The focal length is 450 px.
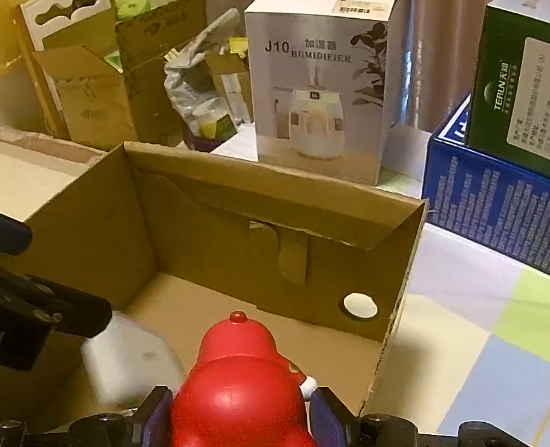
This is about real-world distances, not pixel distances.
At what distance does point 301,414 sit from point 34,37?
1.335 m

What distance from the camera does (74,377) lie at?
0.978 ft

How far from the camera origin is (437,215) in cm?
41.2

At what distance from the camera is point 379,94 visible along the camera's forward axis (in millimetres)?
404

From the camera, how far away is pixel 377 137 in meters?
0.435

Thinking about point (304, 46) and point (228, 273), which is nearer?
point (228, 273)

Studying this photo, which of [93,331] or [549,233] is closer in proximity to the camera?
[93,331]

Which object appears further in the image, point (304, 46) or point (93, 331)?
point (304, 46)

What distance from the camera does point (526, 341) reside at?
30.9 cm

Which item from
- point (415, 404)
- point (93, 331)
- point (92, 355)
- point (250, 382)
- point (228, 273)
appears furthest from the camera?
point (228, 273)

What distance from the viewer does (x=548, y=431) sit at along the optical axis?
0.249 m

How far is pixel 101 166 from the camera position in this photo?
29.2cm

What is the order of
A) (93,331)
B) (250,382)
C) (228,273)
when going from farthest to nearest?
1. (228,273)
2. (93,331)
3. (250,382)

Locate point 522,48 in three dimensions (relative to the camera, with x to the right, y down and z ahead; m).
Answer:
(0.184, -0.136, 0.283)

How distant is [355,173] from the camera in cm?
47.0

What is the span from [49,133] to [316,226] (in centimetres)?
126.9

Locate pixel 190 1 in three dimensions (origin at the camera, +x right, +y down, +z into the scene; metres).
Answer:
(-0.222, -0.629, 1.145)

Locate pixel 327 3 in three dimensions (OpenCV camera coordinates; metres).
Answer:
(0.052, -0.212, 0.394)

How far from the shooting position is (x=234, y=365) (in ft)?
0.411

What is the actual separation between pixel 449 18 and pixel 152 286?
1.258 m

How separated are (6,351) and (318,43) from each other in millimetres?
365

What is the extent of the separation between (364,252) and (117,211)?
0.178 metres

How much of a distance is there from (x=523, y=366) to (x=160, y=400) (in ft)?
0.952
